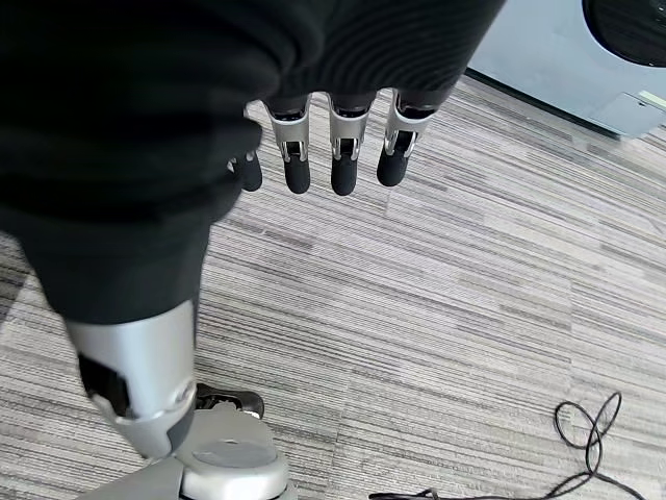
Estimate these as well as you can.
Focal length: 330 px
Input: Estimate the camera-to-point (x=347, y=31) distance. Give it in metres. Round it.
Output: 0.07 meters
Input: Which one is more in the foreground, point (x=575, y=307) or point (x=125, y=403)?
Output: point (x=125, y=403)
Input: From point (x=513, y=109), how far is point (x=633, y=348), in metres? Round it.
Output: 0.62 meters
